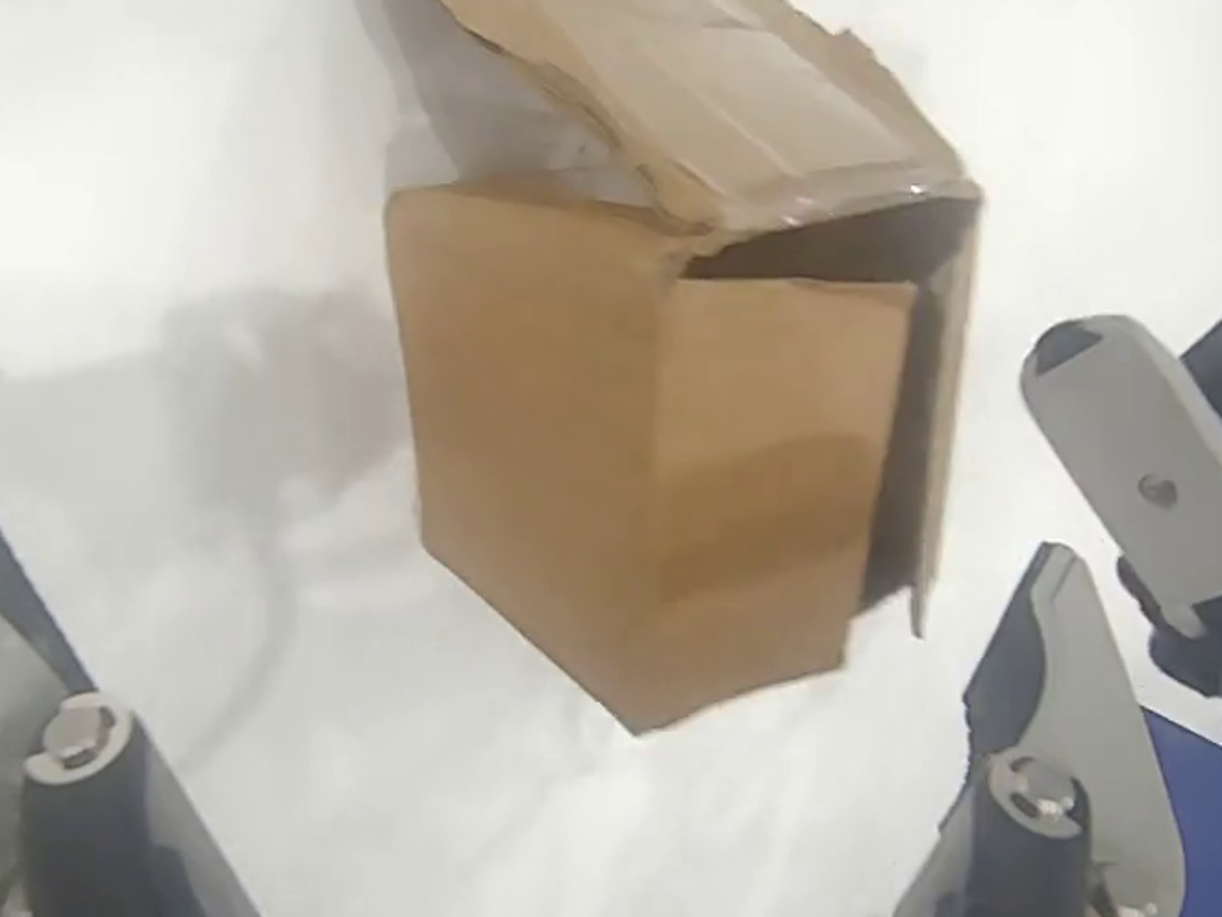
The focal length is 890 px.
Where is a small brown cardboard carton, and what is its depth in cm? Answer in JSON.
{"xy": [685, 369], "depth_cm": 12.3}
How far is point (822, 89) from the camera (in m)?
0.147
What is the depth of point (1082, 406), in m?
0.140
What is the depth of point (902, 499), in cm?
16.1
